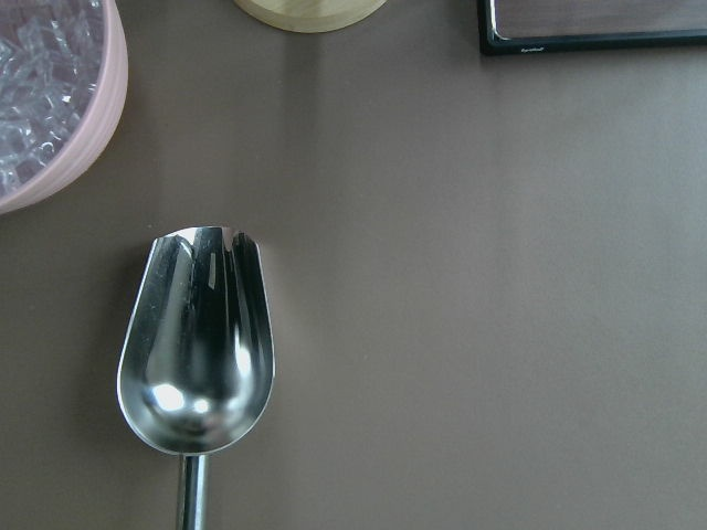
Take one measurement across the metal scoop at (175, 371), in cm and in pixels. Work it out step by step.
True span ~ 9.8 cm
Edge pixels: (120, 357), (270, 396)
Span in the image = sqrt((270 - 120)**2 + (396 - 357)**2) = 155 px
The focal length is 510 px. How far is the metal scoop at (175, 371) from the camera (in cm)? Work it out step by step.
Distance = focal length * true span / span in the image = 510 * 9.8 / 155 = 32.2 cm
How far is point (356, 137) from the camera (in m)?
0.36
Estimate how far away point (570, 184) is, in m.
0.37
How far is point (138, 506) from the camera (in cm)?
35.6
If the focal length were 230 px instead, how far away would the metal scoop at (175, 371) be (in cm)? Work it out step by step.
Distance = focal length * true span / span in the image = 230 * 9.8 / 155 = 14.5 cm
